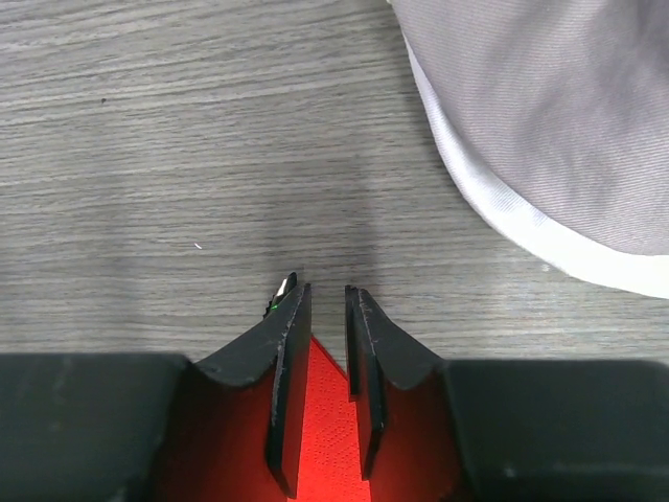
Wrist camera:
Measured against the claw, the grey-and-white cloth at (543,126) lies right.
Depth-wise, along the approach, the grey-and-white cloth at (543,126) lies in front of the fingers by 1.0 cm.
